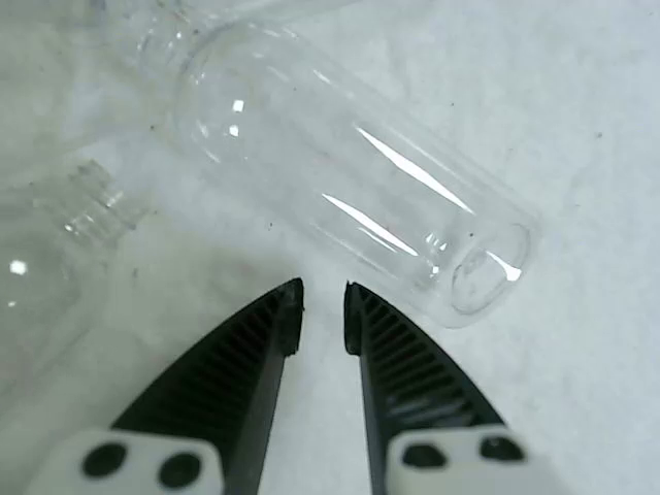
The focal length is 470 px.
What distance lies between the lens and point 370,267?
0.15m

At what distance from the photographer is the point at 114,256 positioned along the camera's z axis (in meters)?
0.14

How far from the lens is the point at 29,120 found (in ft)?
0.45

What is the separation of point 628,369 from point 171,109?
0.587ft

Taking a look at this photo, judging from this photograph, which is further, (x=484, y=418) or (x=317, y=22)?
(x=317, y=22)

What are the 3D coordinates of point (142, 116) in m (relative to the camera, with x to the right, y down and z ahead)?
(-0.056, -0.038, 0.143)

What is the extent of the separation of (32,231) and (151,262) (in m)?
0.03

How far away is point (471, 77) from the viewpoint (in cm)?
16.6

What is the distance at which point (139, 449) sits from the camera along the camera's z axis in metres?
0.07

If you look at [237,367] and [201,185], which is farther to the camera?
[201,185]

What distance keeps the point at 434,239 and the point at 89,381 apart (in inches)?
4.46

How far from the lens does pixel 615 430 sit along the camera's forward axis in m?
0.16

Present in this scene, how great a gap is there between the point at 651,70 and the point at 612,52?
0.062 feet

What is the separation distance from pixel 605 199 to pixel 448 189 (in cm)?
6.2

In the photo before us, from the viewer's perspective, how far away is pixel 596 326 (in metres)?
0.17

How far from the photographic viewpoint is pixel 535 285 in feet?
0.53

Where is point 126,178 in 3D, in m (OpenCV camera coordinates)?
(-0.059, -0.018, 0.140)

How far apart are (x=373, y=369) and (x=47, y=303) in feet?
0.31

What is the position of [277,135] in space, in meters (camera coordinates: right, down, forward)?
(-0.015, -0.034, 0.150)

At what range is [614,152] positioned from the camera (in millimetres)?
175

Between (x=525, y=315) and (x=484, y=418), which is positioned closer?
(x=484, y=418)

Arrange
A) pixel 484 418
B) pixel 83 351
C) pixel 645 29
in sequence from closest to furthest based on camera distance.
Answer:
1. pixel 484 418
2. pixel 83 351
3. pixel 645 29

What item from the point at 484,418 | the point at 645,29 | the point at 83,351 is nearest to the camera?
the point at 484,418
